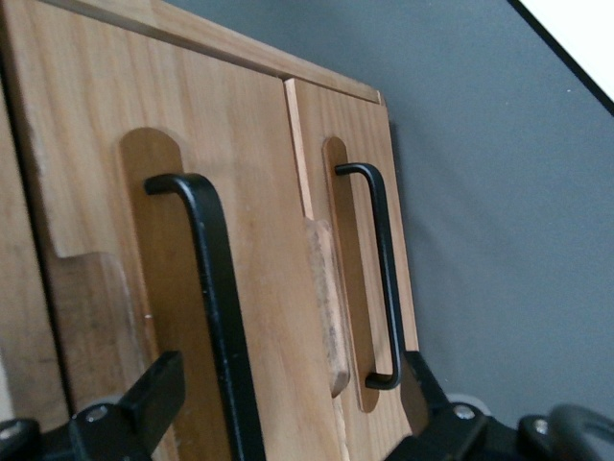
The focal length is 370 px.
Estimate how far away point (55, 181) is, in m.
0.129
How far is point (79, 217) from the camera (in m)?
0.134
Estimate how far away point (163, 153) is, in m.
0.165
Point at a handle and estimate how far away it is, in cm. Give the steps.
Position in the image: (195, 189)
Opposite edges: (175, 174), (262, 439)
Size in pixels = √((262 - 175)² + (439 - 174)²) = 279 px
Real size ≈ 11.0 cm
Depth = focal length × real size / size in pixels = 370 × 11.0 / 279 = 14.6 cm
